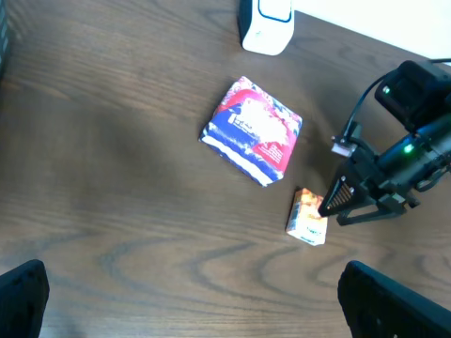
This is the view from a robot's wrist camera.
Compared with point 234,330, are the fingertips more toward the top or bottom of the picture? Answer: The fingertips are nearer the top of the picture than point 234,330.
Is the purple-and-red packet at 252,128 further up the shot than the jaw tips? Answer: Yes.
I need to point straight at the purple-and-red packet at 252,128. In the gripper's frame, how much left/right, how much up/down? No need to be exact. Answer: It's 0.09 m to the right and 0.08 m down.
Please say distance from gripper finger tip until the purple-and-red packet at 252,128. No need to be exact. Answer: I'd put it at 0.39 m.
